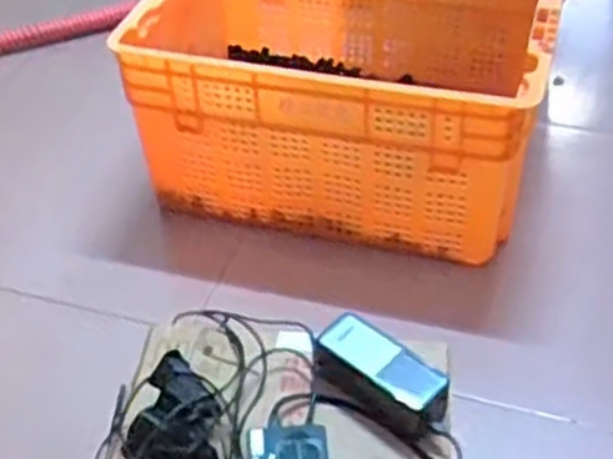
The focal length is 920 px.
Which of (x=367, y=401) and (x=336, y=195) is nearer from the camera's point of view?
(x=367, y=401)

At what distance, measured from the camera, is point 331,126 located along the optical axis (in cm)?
120.3

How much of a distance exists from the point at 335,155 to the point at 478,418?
0.391m

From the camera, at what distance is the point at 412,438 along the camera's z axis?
0.855 m

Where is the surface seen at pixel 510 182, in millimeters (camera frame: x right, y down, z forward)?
(269, -62, 1210)

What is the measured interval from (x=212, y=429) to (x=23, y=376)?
0.452m

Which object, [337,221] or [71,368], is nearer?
[71,368]

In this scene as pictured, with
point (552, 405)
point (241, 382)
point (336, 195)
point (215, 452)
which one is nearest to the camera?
point (215, 452)

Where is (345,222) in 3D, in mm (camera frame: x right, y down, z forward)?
(56, -10, 1326)

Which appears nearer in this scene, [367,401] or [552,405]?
[367,401]

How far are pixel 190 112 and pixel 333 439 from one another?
56.6 cm

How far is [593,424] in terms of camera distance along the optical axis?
111.0 centimetres

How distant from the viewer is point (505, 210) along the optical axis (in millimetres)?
1256

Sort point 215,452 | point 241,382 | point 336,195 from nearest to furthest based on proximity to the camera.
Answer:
1. point 215,452
2. point 241,382
3. point 336,195

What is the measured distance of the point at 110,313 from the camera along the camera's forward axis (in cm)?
130.4

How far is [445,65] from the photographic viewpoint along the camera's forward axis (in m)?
1.533

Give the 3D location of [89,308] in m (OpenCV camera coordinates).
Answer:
(-0.305, 0.111, 1.293)

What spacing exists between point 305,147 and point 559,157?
53.3 centimetres

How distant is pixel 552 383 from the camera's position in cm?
115.0

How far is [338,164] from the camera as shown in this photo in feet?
4.103

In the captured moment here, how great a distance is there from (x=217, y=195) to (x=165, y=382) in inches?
20.58

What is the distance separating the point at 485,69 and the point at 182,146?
1.724ft

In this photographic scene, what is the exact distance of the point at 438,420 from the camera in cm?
85.5
